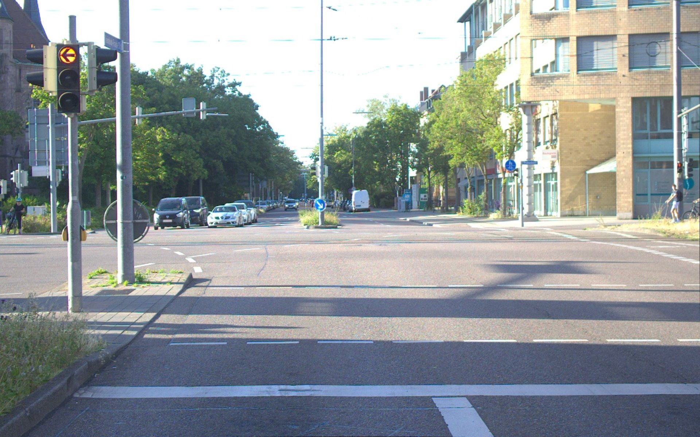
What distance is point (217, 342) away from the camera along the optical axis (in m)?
12.3

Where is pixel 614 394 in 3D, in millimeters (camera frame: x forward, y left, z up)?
(9225, -1968, -1323)

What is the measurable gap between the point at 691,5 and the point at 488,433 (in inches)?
2374

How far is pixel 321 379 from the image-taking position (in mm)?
9995

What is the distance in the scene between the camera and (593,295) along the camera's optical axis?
17113 mm

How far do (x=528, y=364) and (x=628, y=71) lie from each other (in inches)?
2410

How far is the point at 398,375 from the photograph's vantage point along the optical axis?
405 inches

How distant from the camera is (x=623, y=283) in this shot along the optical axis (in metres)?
18.9

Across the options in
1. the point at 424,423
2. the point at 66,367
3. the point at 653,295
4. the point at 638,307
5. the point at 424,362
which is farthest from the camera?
the point at 653,295

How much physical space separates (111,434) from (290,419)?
1.20 m

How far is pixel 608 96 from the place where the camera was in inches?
2761

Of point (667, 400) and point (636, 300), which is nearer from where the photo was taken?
point (667, 400)

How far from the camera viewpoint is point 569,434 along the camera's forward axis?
25.6 feet

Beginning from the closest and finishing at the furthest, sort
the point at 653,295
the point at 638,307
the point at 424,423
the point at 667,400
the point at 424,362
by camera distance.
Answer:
the point at 424,423 < the point at 667,400 < the point at 424,362 < the point at 638,307 < the point at 653,295

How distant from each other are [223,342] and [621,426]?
5.09 m

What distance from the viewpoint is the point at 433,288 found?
17883 mm

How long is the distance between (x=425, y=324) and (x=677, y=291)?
5360 millimetres

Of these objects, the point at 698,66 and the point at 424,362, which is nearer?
the point at 424,362

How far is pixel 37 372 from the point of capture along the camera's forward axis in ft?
30.2

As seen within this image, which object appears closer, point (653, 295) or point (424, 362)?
point (424, 362)

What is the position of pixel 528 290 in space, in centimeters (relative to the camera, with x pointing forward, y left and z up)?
(1782, -258, -108)

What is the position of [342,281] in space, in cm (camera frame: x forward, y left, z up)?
(1929, 8, -103)

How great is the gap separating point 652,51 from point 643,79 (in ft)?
5.38
